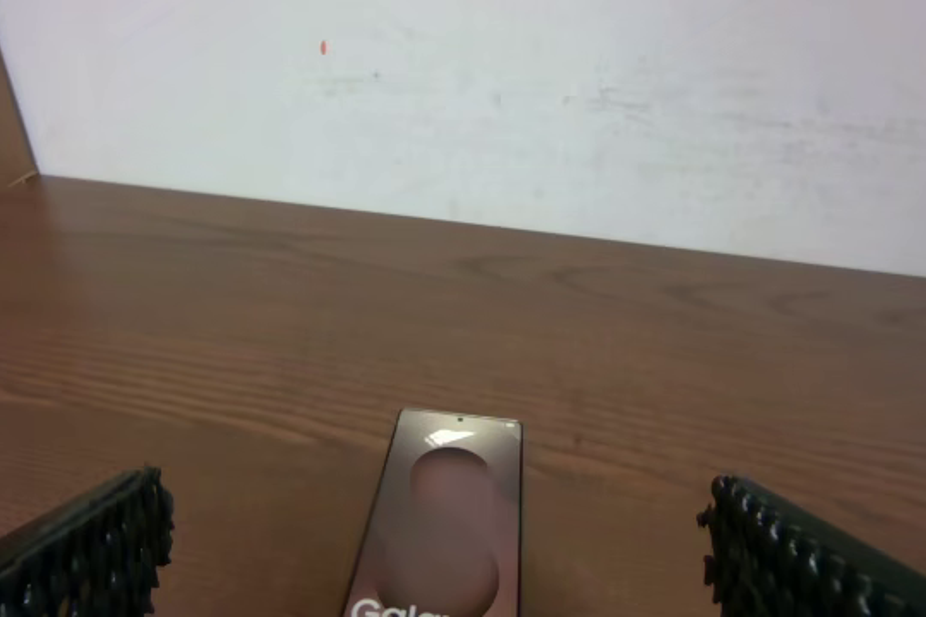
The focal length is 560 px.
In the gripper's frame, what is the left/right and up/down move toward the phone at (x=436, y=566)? 0.006 meters left, then 0.154 meters down.
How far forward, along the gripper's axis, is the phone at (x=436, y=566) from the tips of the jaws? 0.113 meters.
